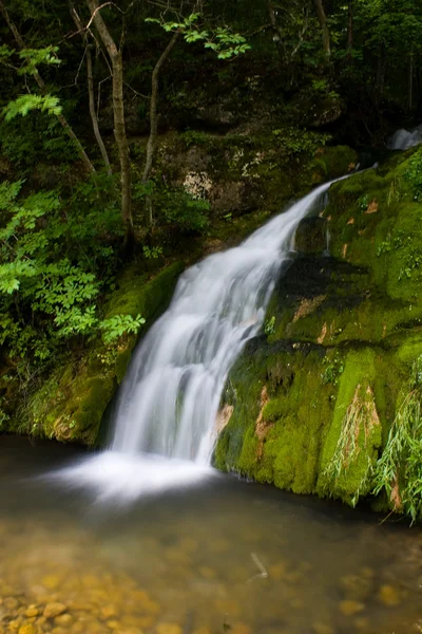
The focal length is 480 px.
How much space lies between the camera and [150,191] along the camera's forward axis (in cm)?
720

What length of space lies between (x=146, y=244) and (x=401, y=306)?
4.31 metres

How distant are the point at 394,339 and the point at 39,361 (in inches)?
180

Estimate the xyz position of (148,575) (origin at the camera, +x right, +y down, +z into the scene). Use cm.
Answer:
(-44, 180, 337)

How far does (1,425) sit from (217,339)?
3.04 m

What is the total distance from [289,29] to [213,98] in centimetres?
246

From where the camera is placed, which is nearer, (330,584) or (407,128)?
(330,584)

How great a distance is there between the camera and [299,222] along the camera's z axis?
7.04m

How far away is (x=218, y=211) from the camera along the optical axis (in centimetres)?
868

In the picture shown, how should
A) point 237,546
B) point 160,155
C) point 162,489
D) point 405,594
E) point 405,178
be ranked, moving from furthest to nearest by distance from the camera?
point 160,155 > point 405,178 > point 162,489 > point 237,546 > point 405,594

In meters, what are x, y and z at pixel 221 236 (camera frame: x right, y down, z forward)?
(0.17, -1.37, 8.22)

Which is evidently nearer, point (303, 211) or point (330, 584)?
point (330, 584)

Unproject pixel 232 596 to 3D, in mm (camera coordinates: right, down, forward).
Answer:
(140, 1804, 3125)

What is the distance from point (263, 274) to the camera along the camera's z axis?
6.28m

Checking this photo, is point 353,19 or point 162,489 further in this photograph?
point 353,19

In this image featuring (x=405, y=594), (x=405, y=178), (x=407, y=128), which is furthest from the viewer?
(x=407, y=128)

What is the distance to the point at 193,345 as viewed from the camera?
19.2 ft

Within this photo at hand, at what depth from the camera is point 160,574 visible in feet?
11.1

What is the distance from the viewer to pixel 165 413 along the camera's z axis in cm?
542

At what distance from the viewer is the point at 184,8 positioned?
11.9 m

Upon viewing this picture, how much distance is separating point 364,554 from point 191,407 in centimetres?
235

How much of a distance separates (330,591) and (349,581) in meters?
0.16

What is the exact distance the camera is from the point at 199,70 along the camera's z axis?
34.6 feet
